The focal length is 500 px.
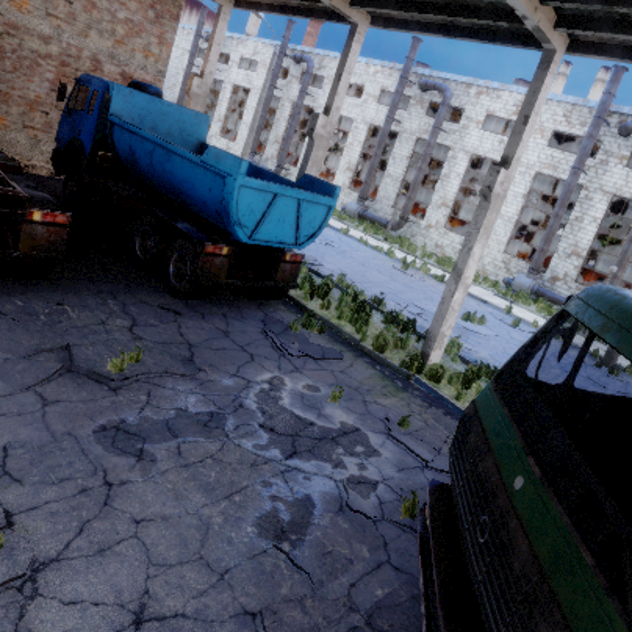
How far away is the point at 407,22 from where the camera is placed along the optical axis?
12845 millimetres

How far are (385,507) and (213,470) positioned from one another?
220 cm

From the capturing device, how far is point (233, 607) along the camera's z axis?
4.72 meters

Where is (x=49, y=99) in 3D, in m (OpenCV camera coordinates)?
(-8.51, -7.08, 16.58)

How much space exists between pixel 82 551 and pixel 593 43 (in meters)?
12.2

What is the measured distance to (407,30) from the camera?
12.9m

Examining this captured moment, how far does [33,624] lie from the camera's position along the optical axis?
417cm

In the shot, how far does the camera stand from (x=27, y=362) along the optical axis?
7.13 m

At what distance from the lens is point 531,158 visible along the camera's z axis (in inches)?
1086

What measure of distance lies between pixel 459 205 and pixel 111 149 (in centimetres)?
4308

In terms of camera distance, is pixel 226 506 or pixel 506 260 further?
pixel 506 260

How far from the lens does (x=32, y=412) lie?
250 inches

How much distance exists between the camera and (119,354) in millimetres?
8038

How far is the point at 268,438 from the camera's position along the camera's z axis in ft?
23.7

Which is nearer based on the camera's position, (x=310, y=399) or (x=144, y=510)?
(x=144, y=510)

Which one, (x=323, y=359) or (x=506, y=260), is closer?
(x=323, y=359)

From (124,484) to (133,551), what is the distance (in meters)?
0.89

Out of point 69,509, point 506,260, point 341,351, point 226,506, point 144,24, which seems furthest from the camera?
point 506,260

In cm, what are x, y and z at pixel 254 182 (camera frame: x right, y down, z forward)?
(-115, -263, 965)

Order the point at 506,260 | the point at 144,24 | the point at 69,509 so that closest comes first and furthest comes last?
the point at 69,509, the point at 144,24, the point at 506,260

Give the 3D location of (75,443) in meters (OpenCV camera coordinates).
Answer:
(-2.62, 1.37, 6.06)

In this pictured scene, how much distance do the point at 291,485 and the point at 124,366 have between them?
9.57 feet

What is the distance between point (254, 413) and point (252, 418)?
0.45ft
